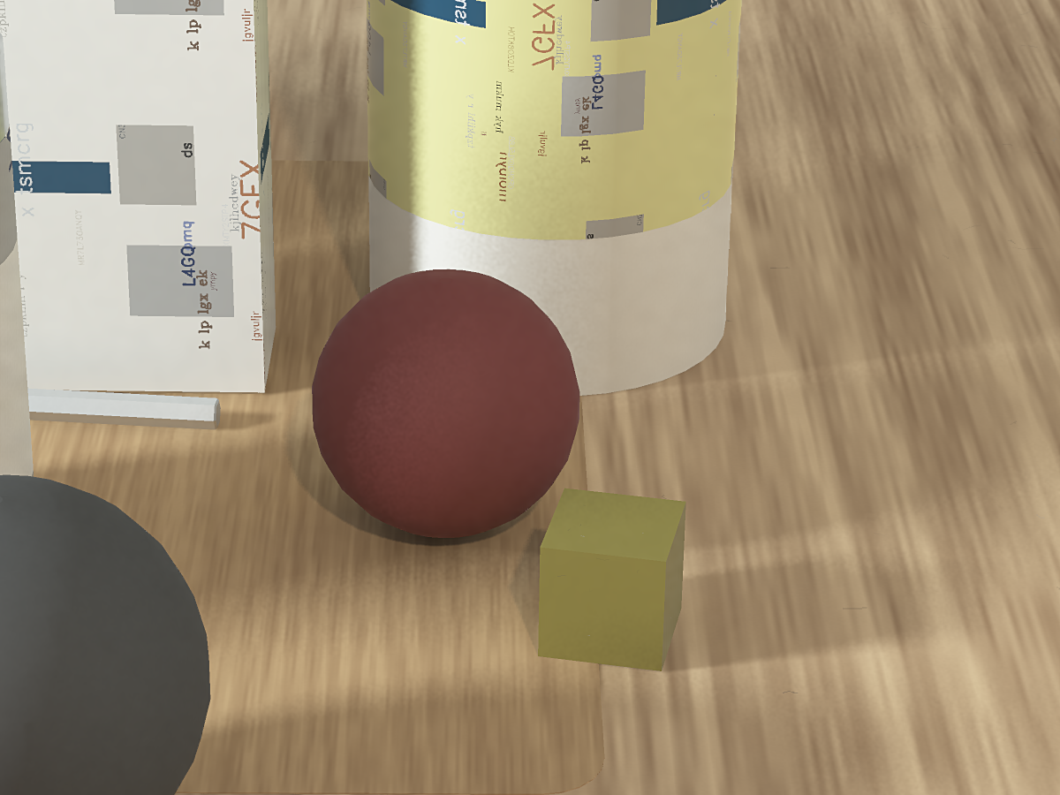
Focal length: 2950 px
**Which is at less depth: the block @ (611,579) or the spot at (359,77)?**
block @ (611,579)

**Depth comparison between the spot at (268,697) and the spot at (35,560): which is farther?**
spot at (268,697)

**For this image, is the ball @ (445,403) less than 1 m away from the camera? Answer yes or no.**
Yes

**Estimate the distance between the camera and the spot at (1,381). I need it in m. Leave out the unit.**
0.582

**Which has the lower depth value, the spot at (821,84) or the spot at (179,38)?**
spot at (179,38)

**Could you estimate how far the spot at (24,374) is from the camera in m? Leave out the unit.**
0.596

